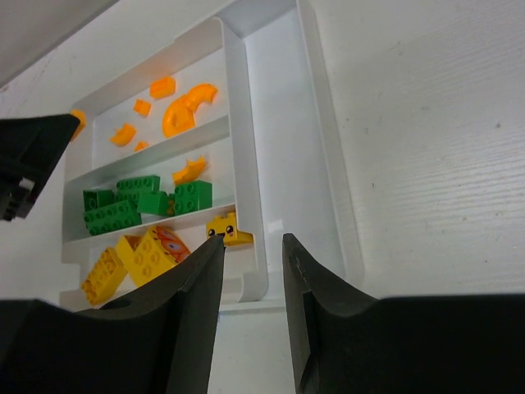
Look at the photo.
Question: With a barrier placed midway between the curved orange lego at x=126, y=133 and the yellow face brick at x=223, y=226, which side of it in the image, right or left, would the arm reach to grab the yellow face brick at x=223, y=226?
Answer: right

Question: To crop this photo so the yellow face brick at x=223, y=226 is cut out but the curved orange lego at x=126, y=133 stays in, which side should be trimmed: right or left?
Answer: right

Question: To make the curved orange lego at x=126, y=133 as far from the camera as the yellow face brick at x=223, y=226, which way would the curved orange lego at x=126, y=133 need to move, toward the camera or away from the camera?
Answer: toward the camera

